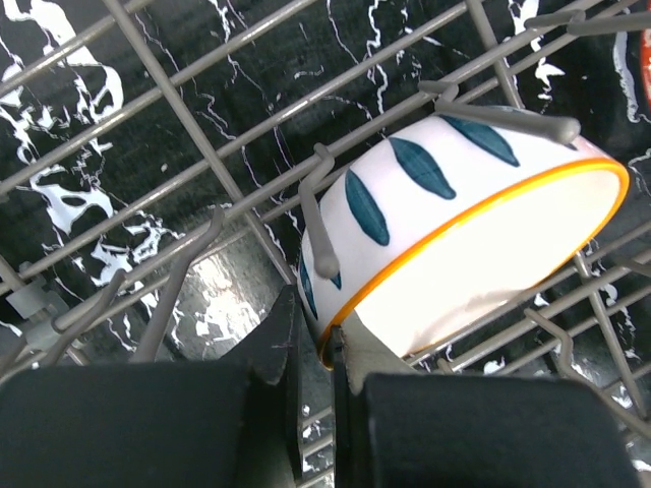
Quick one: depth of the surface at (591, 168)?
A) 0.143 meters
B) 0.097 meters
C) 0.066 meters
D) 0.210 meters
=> B
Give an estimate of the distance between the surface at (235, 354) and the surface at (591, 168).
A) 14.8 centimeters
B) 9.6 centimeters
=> B
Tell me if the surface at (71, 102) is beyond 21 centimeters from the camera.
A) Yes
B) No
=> B
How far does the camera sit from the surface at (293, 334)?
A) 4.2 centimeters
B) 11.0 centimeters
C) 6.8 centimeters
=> B
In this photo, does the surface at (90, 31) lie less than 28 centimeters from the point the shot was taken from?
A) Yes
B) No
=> A
